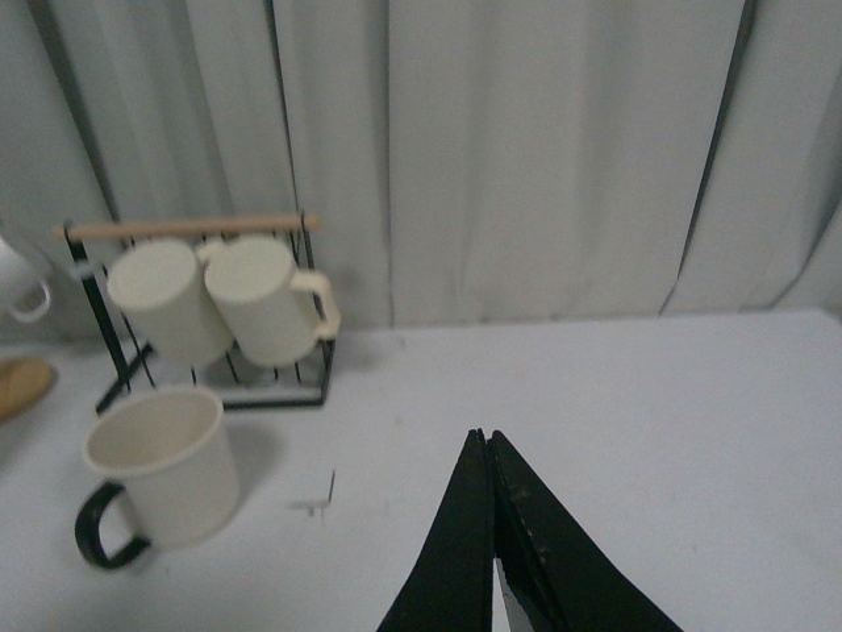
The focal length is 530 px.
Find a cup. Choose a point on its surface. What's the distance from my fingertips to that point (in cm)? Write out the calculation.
Where the fingertips would meet: pixel (462, 440), depth: about 10.0 cm
Cup: pixel (165, 464), depth: about 33.8 cm
Ahead = object depth - fingertip depth = 33.8 - 10.0 = 23.8 cm
Right of the fingertips: about -17.4 cm
Down from the fingertips: about 7.0 cm
Distance = sqrt(ahead^2 + right^2 + down^2) = sqrt(23.8^2 + (-17.4)^2 + 7.0^2) = 30.3 cm
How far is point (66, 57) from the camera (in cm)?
46.7
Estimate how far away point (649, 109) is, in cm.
49.8
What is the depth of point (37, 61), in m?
0.46
